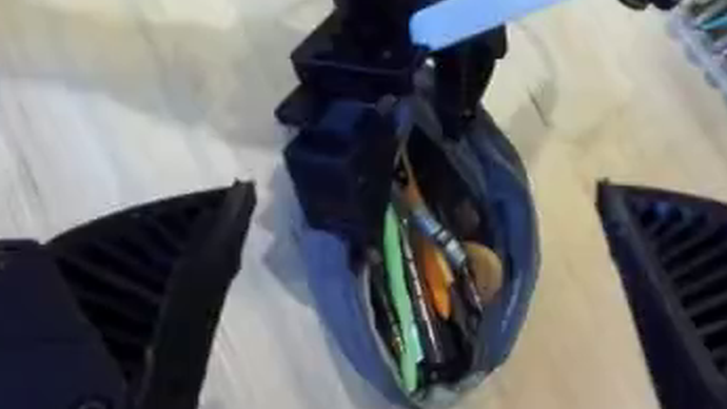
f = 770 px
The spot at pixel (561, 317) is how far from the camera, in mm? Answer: ~526 mm.
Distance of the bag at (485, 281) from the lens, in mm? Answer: ~476 mm.
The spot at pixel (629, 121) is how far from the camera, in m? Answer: ~0.590 m.
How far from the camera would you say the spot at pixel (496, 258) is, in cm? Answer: ~46.9 cm.
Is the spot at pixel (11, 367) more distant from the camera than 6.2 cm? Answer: Yes.
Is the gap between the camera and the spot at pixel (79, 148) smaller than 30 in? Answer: Yes.
